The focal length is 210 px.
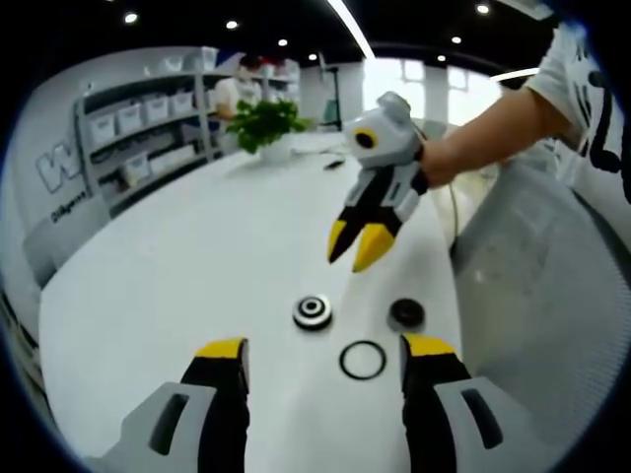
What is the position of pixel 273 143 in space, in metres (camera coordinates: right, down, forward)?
(-0.197, -0.411, 0.784)

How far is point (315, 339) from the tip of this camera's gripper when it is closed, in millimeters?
100

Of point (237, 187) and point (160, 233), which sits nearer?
point (160, 233)

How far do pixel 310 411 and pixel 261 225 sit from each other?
0.35 meters

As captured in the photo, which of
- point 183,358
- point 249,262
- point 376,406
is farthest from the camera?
point 249,262

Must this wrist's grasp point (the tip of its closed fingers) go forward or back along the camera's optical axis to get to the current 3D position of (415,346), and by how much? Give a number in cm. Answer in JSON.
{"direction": "back", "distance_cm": 2.8}

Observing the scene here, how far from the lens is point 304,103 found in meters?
4.08

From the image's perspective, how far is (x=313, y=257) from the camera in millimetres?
319

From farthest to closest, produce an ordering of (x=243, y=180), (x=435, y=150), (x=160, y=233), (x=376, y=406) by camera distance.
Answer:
(x=243, y=180) → (x=160, y=233) → (x=435, y=150) → (x=376, y=406)

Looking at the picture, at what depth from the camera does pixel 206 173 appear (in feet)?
2.99

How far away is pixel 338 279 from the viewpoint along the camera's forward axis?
10.91 inches

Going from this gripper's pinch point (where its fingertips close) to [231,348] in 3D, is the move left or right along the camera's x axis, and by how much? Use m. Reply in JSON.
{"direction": "left", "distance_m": 0.048}

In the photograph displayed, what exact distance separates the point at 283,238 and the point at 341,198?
7.80 inches

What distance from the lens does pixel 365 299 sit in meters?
0.25

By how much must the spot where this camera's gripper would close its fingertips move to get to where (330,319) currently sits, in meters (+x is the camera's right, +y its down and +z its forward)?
(0.007, 0.026, 0.105)

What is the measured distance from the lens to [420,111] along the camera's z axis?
372.8 centimetres

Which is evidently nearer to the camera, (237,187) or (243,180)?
(237,187)

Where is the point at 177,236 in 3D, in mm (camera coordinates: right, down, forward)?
(-330, -13, 403)

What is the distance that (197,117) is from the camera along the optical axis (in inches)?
86.35

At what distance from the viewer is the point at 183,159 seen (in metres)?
2.07

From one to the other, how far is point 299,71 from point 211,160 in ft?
11.22

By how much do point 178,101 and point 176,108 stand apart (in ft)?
0.31

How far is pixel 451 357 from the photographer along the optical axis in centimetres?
7.1

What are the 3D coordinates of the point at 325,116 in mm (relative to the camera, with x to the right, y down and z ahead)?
(48, -1301, 1890)

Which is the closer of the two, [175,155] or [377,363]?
[377,363]

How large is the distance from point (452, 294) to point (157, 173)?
2.57m

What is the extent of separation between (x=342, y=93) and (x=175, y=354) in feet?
17.66
